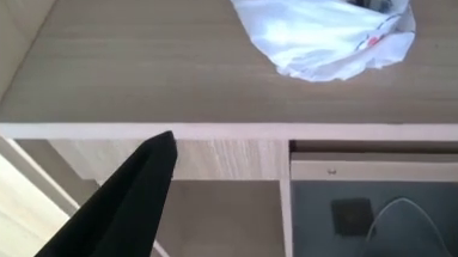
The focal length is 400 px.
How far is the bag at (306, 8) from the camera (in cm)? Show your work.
True span ≈ 19.2 cm
Endpoints: (234, 8), (410, 8)
Span in the image = 410 − 234 = 176 px
Distance = focal length × true span ÷ span in the image = 400 × 19.2 ÷ 176 = 43.6 cm
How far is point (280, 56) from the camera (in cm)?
41.6
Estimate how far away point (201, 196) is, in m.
1.005
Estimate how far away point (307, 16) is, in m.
0.393
